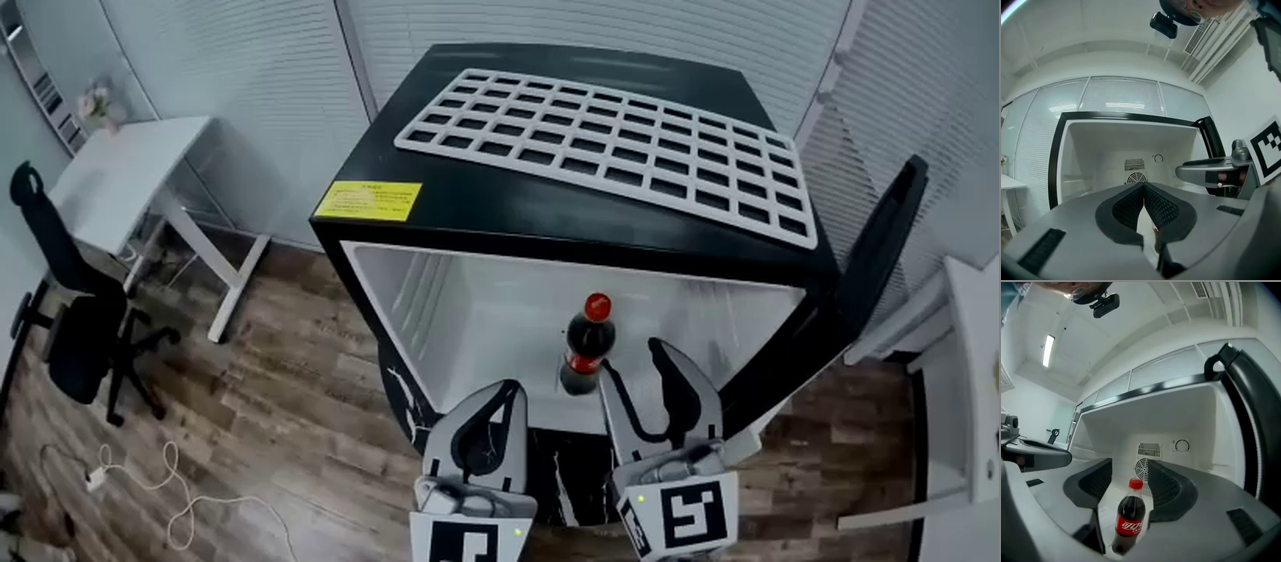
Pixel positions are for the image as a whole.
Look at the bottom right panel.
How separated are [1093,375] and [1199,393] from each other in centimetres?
383.8

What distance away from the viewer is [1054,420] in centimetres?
232.6

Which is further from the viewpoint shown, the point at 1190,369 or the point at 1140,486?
the point at 1190,369

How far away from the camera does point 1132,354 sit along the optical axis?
1530 mm

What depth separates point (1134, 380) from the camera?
3.986 ft

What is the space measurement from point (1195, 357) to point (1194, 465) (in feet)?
3.78

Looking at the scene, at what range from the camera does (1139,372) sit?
121.5 centimetres

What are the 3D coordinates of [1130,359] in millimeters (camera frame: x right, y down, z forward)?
(-183, -1319, 1490)

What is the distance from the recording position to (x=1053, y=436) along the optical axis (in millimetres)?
1008

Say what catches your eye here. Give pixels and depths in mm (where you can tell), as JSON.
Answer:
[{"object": "black fridge door", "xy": [1260, 425]}, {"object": "soda bottle", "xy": [1130, 518]}, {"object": "round fan grille", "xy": [1142, 471], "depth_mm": 294}, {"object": "dial", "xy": [1182, 445], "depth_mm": 274}]

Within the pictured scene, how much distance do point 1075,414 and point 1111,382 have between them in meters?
2.62

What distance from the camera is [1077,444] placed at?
23.2 cm

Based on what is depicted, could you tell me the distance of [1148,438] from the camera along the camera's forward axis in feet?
1.12

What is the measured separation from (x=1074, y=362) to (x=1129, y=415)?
3.62m

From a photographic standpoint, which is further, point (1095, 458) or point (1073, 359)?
point (1073, 359)

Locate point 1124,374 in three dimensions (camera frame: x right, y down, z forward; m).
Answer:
(-0.307, -0.920, 1.441)

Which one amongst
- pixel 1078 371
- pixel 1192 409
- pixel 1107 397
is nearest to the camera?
pixel 1192 409

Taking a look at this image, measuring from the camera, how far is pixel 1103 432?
330 mm
